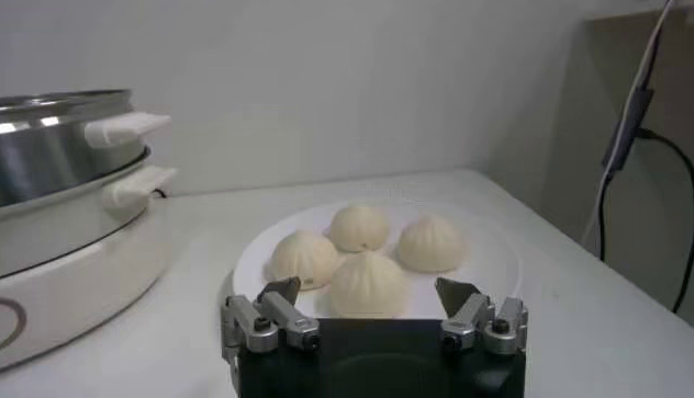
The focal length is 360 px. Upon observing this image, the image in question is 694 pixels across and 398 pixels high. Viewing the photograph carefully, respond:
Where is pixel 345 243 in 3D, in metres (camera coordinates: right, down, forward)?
(-0.002, 0.056, 0.448)

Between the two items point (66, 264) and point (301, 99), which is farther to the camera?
point (301, 99)

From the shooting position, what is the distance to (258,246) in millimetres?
450

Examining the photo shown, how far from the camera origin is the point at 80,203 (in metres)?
0.331

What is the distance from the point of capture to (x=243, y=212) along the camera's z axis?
2.015 feet

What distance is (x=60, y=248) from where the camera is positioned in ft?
1.067

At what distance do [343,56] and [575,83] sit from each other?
45.7 cm

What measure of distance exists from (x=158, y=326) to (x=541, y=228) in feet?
1.677

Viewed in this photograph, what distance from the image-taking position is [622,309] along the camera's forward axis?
359mm

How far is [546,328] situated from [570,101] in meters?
0.545

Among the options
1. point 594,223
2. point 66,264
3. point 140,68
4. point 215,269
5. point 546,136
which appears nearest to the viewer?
point 66,264

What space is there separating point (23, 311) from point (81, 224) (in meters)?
0.083

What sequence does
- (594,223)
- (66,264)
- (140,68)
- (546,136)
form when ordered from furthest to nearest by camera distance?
(546,136) → (140,68) → (594,223) → (66,264)

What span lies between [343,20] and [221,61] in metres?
0.226

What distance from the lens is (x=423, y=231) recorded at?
1.308ft

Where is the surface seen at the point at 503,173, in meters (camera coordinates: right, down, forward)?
(0.329, -0.053, 0.751)

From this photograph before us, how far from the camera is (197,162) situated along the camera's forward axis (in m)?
0.699

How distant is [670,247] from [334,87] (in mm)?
625

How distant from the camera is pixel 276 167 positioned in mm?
712

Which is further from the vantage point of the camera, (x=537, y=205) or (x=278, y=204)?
(x=537, y=205)

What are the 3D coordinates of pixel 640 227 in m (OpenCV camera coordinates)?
(0.517, 0.050, 0.620)

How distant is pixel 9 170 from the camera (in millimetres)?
280

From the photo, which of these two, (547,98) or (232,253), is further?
(547,98)
